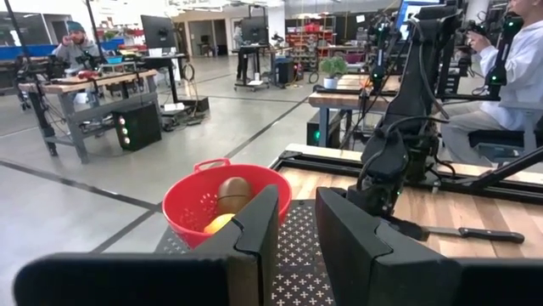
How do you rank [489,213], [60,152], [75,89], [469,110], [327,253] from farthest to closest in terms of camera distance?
[60,152] → [75,89] → [469,110] → [489,213] → [327,253]

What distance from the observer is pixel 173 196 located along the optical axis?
1.107ft

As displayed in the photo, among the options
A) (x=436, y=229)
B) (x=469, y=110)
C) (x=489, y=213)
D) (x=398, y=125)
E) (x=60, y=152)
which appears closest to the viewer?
(x=398, y=125)

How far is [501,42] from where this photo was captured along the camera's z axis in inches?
57.24

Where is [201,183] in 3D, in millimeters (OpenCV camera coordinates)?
(-99, 38, 379)

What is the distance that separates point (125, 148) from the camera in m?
3.47

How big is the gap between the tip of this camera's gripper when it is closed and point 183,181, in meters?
0.28

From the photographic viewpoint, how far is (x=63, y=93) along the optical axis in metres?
2.96

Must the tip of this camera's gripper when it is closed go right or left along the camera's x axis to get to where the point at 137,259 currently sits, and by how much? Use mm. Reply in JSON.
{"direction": "left", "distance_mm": 28}

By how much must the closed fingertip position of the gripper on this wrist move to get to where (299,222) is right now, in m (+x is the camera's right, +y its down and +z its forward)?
(0.028, 0.076, 0.280)

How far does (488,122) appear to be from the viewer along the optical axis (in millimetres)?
1857

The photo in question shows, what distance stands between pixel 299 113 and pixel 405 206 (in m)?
4.10

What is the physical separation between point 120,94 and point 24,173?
1.40m

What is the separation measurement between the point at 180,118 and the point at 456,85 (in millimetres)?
3777

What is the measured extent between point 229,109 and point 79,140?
8.209 ft

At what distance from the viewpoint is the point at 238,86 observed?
6702 millimetres

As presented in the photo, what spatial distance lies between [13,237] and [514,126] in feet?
11.63

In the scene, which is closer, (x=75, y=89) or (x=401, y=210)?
(x=401, y=210)

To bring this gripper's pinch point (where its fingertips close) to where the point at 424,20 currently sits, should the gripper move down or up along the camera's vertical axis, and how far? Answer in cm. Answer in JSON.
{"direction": "up", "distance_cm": 26.9}

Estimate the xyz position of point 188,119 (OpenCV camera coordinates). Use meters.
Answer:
(-1.396, -0.594, 4.546)

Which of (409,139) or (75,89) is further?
(75,89)

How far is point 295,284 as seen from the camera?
0.958 ft

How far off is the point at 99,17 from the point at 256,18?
297.3 centimetres

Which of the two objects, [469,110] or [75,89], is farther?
[75,89]

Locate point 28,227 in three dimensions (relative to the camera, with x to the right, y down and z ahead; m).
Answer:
(-1.893, 0.556, 2.101)

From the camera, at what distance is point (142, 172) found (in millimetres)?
2894

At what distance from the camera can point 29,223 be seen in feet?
7.01
